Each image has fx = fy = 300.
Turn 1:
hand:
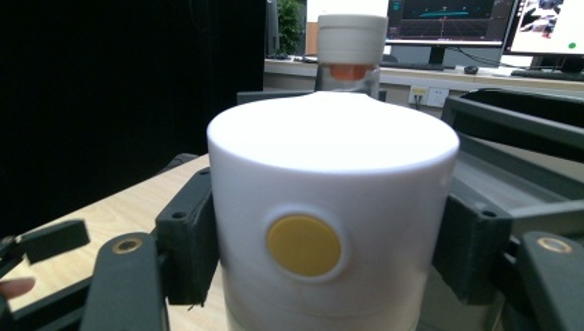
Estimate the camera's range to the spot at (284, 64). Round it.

Somewhere near 6 ft.

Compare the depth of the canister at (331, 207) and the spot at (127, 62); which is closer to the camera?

The canister at (331, 207).

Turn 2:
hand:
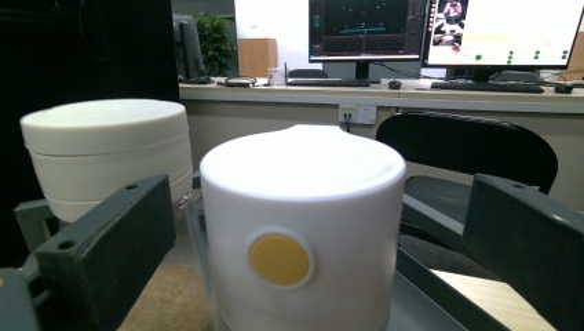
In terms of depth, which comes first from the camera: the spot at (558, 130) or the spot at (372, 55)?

That would be the spot at (558, 130).

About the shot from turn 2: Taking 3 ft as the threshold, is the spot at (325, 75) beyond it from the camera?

yes

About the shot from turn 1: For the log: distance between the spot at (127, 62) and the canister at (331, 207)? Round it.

About 5 ft apart.

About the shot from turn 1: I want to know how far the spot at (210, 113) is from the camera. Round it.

Roughly 6 ft.

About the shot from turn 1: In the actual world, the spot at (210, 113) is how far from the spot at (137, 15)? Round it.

Best guess: 2 ft.

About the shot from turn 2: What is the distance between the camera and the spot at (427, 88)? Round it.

I'd estimate 5 ft.

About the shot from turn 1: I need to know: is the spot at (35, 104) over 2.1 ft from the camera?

yes

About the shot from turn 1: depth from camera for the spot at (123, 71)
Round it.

The camera is 4 ft from the spot at (123, 71).

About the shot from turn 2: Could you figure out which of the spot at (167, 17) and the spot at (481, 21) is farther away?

The spot at (481, 21), it's more distant.

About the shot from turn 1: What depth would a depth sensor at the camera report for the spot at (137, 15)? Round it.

Approximately 4 ft.

